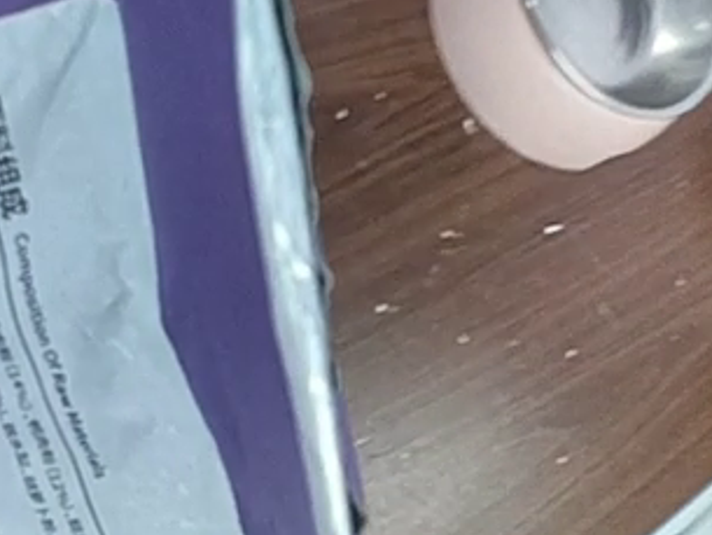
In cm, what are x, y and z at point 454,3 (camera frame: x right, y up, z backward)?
(4.8, 12.7, -36.3)

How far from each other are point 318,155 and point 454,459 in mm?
156

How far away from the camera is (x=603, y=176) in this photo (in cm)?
41.1

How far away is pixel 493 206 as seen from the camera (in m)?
0.383

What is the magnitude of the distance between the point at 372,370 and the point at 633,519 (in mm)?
181

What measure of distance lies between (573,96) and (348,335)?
0.148m

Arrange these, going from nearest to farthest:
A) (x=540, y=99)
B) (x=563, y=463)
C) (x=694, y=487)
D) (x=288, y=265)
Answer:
1. (x=288, y=265)
2. (x=540, y=99)
3. (x=563, y=463)
4. (x=694, y=487)

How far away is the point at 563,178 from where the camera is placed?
0.400 meters

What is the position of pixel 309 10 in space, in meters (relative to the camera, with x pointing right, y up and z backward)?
(-0.022, 0.120, -0.355)

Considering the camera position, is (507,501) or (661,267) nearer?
(507,501)

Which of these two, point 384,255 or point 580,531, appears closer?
point 384,255

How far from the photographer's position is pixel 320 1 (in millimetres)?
357

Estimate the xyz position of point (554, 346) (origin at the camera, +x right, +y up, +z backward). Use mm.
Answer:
(101, -41, -391)

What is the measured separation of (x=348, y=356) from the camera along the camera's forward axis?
0.350 meters

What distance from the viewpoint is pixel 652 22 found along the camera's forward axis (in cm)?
39.7

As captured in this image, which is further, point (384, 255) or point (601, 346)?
point (601, 346)

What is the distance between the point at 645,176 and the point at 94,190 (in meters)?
0.375

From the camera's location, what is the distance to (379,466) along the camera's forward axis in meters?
0.351

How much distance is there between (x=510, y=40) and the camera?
342 millimetres

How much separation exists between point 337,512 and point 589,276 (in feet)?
1.212

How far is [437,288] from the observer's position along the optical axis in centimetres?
36.8

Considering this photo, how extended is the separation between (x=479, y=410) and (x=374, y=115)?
0.149m

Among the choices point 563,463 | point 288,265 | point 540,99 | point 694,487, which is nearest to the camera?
point 288,265
